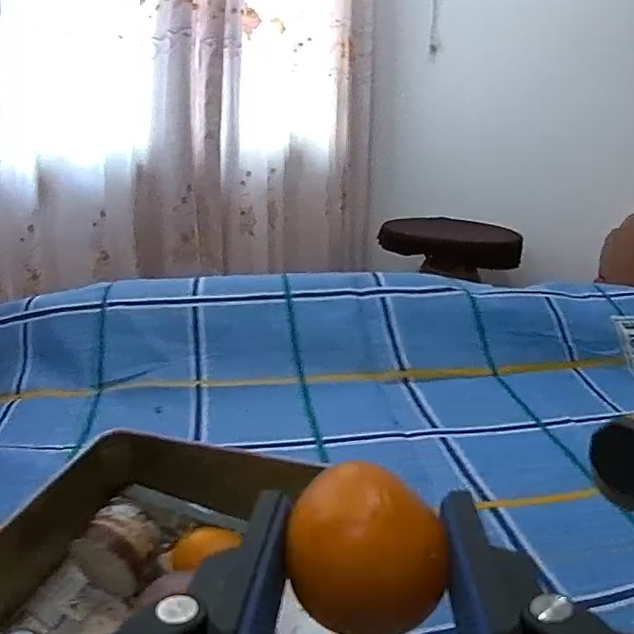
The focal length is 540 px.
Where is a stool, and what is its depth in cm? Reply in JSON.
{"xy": [455, 247], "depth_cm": 205.8}
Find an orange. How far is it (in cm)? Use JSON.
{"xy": [367, 549], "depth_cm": 9.7}
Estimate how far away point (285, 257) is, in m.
2.062
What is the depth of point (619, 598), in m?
0.216
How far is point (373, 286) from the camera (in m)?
0.453
